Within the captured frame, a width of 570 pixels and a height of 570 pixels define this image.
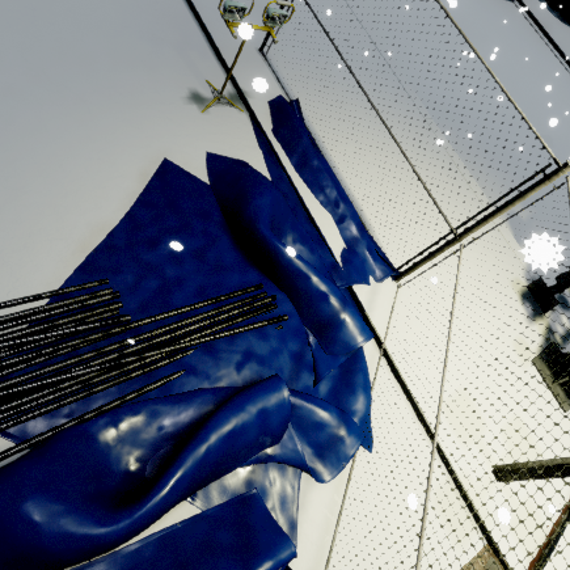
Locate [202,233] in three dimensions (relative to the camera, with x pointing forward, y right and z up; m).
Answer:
(5.83, -1.13, 0.71)

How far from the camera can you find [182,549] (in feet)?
13.4

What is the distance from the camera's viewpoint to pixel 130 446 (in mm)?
4249

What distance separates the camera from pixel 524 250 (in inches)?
61.9

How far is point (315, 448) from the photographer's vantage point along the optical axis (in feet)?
16.9

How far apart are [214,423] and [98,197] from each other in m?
3.21

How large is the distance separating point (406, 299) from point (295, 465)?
340cm

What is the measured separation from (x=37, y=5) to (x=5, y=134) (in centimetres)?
260

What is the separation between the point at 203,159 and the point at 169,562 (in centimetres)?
515

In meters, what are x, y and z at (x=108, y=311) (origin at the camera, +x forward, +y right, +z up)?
(4.77, -1.98, -0.29)

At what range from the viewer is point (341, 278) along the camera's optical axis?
6.58 meters

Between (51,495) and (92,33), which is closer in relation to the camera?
(51,495)

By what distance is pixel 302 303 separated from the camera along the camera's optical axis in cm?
586

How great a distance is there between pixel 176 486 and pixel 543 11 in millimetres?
28906

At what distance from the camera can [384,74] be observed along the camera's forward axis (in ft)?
33.4

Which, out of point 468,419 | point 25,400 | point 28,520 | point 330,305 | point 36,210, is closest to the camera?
point 28,520

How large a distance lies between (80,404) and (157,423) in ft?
2.57

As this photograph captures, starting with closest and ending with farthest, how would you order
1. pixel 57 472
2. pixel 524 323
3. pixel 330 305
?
pixel 57 472 → pixel 330 305 → pixel 524 323

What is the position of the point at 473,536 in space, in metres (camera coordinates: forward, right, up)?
(5.81, 2.60, -3.45)

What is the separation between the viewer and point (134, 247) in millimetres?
5276

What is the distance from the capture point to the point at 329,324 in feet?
19.1

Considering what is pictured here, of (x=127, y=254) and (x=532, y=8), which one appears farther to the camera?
(x=532, y=8)
